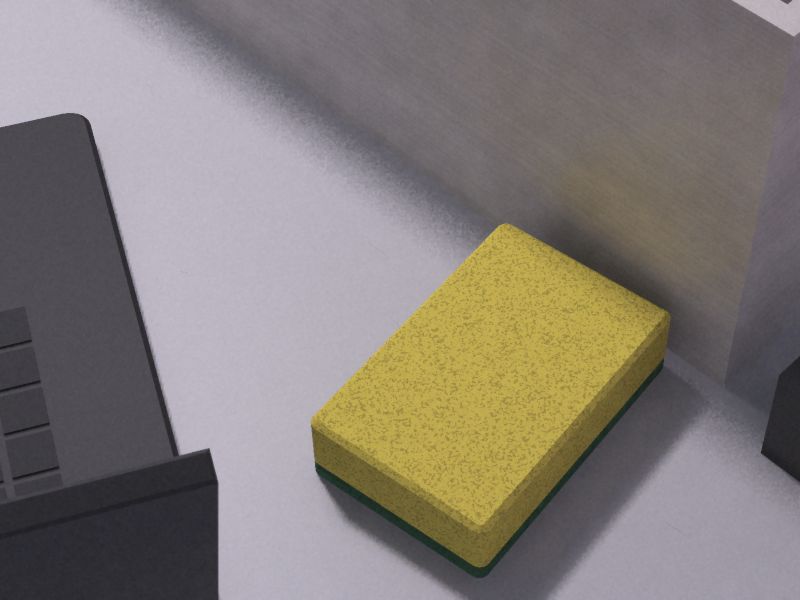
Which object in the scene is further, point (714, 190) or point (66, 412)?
point (66, 412)

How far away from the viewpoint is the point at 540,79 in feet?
2.05

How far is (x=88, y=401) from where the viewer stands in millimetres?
640

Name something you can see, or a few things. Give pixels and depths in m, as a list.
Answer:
- sponge (490, 397): 0.615 m

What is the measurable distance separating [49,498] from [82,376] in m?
0.26

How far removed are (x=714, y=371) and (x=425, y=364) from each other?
10.7cm

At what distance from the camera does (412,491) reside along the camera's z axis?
0.59 metres

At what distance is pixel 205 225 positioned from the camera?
706 millimetres

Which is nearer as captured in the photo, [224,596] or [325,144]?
[224,596]

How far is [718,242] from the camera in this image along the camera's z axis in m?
0.60

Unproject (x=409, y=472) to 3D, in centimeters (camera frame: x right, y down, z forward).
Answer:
(0.3, 5.6, 59.6)

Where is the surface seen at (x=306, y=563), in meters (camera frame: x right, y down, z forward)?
(-0.031, 0.088, 0.611)

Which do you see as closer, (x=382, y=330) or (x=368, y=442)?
(x=368, y=442)

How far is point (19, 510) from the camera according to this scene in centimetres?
38.6

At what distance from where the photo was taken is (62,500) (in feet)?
1.27

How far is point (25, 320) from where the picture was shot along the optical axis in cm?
66.2

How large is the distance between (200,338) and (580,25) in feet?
0.61

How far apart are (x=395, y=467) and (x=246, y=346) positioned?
0.10 meters
